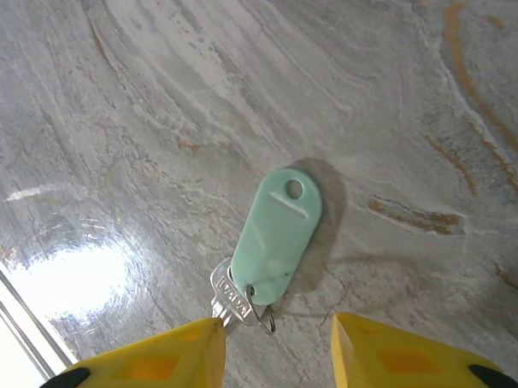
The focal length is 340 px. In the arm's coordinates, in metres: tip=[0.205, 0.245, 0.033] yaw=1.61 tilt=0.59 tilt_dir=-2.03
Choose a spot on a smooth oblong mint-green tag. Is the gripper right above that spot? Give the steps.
Smooth oblong mint-green tag: pixel (282, 221)
Going straight down, the gripper lands at: (308, 303)
Error right in the picture ≈ -0.007 m
Error up in the picture ≈ 0.027 m
Picture right, in the arm's axes = (cos(yaw), sin(yaw)) = (cos(1.61), sin(1.61)) = (-0.039, 0.999)
Picture up, in the arm's axes = (-sin(yaw), cos(yaw)) = (-0.999, -0.039)
Move = error right × picture right + error up × picture up = -0.007 × (-0.039, 0.999) + 0.027 × (-0.999, -0.039) = (-0.027, -0.008) m
Goal = tip + move = (0.205, 0.245) + (-0.027, -0.008) = (0.178, 0.237) m
Distance to move = √((-0.027)² + (-0.008)²) = 0.028 m
Lined up (within 0.02 m)? 0.028 ≥ 0.02, so no
